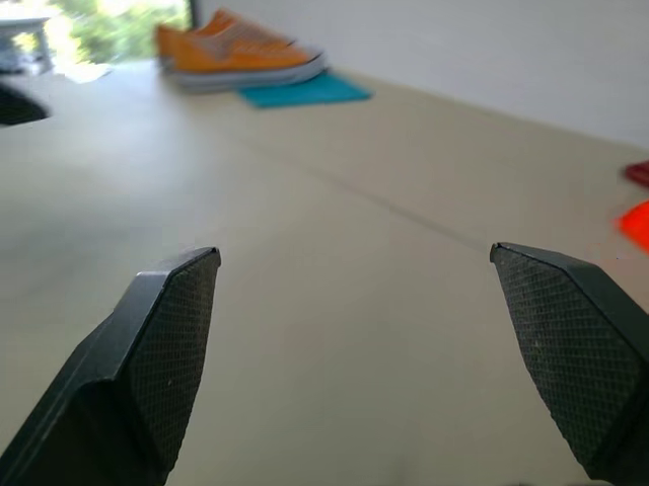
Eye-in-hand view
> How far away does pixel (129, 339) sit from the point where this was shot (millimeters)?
61 mm or so.
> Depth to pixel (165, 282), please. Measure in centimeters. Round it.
About 7 cm from the camera.
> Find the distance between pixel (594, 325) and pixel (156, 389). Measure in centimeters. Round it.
About 7 cm apart.
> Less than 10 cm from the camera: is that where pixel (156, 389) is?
yes
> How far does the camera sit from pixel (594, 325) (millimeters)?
65 mm or so.
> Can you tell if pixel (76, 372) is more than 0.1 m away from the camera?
no
